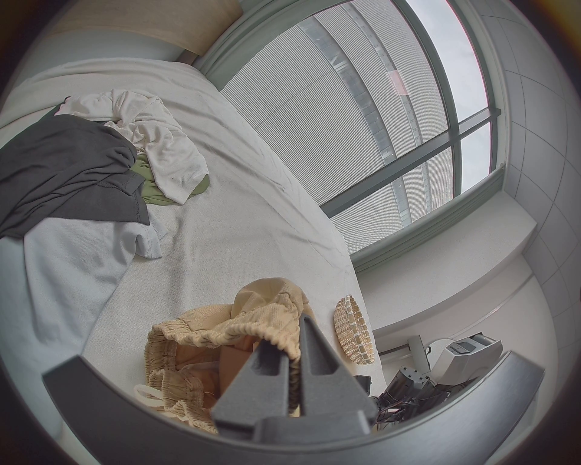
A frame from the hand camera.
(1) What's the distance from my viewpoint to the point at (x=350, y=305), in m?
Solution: 0.479 meters
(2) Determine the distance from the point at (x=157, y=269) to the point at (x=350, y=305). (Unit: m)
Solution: 0.533 meters
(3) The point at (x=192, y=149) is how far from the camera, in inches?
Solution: 11.6 inches
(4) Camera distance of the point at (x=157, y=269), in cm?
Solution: 18.2 centimeters
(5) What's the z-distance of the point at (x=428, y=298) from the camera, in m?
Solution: 1.319 meters
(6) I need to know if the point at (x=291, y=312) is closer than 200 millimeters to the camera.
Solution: yes
